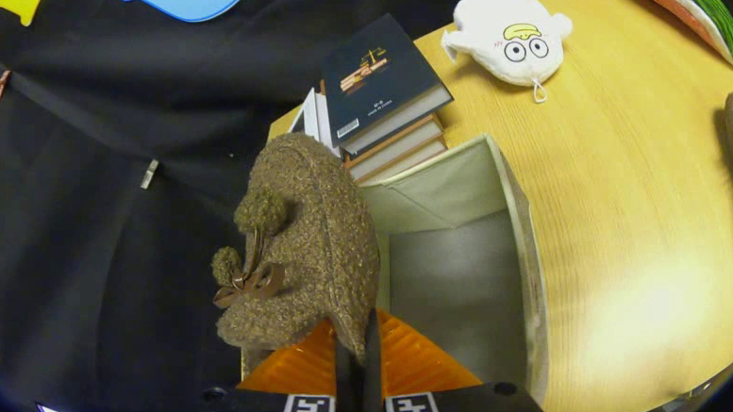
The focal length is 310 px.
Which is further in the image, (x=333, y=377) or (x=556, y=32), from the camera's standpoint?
(x=556, y=32)

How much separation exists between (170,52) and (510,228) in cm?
86.3

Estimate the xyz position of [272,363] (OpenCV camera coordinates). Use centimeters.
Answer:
(-3.4, 6.7, 9.6)

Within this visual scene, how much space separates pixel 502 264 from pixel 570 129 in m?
0.215

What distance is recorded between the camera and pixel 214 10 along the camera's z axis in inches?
20.03

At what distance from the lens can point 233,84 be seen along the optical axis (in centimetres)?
72.5

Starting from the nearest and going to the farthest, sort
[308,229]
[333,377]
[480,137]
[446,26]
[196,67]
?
[333,377]
[308,229]
[480,137]
[446,26]
[196,67]

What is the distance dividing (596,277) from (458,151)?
0.227m

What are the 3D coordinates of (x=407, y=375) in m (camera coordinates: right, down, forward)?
(0.014, 0.066, 0.089)

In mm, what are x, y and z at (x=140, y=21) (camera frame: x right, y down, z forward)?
(-559, -512, 465)

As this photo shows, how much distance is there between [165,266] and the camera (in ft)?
2.733

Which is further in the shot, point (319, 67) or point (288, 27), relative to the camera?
point (319, 67)

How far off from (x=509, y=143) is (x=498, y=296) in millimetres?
226

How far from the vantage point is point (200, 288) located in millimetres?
883

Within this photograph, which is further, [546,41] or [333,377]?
[546,41]

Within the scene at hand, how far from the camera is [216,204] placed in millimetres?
1038

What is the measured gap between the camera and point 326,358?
102 millimetres

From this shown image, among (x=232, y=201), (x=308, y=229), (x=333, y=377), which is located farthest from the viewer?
(x=232, y=201)

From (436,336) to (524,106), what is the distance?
0.369m

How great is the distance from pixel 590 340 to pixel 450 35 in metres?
0.470

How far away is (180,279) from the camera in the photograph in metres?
0.850

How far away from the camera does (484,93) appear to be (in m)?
0.427

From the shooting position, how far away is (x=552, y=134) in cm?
34.0
